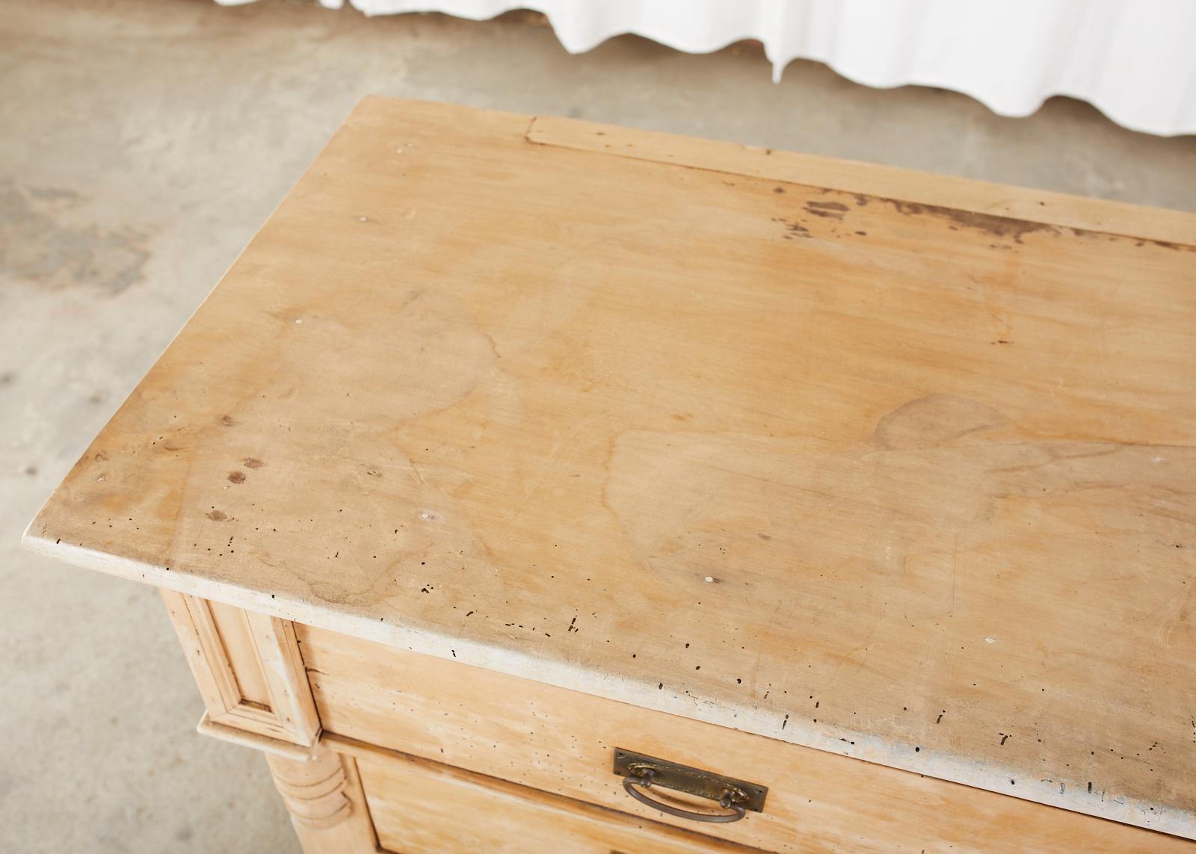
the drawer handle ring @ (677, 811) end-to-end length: 7.8 cm
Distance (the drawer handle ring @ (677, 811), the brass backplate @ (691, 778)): 2.5 cm
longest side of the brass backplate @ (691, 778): 9.7 cm
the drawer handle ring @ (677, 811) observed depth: 100.4 cm
